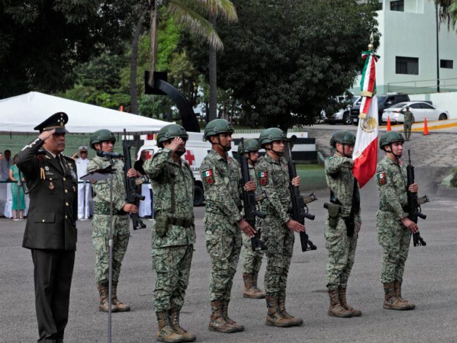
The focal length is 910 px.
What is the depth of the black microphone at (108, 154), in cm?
876.6
